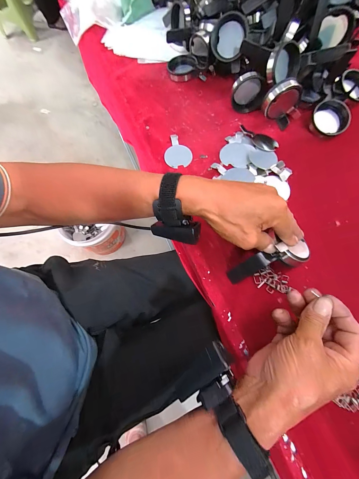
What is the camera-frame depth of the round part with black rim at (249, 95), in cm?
42.4
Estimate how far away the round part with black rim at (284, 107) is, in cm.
39.8
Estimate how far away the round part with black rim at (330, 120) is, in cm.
41.8
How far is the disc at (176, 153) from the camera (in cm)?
41.7
